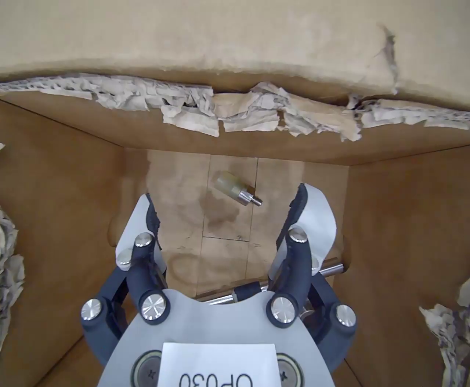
Q: Someone behind the camera has a finger on the small threaded stud at (235, 189). Should I tell them to slide it right or left to reach the metal rod at (332, 268)?
1. left
2. right
A: 2
Q: If the arm carries something sideways from the metal rod at (332, 268) to the small threaded stud at (235, 189), which direction does it move across the picture, right or left?
1. right
2. left
A: 2
